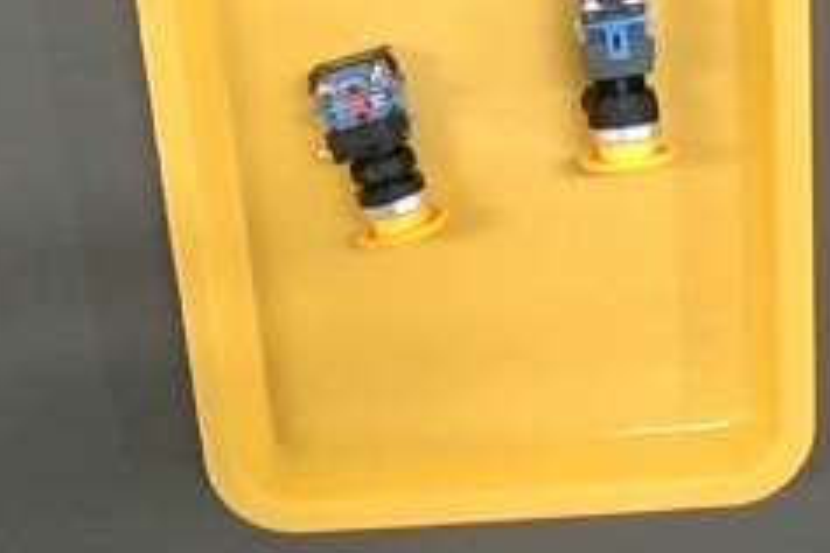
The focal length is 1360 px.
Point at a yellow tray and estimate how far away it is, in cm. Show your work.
Location: (590, 348)
Edges: (159, 147), (805, 104)
Apparent span = sqrt((805 - 159)**2 + (147 - 104)**2) = 647 px
Actual span ~ 26.3 cm
Depth = focal length * actual span / apparent span = 1360 * 26.3 / 647 = 55.3 cm
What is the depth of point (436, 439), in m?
0.615
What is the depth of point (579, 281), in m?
0.594
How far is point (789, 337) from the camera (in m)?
0.576
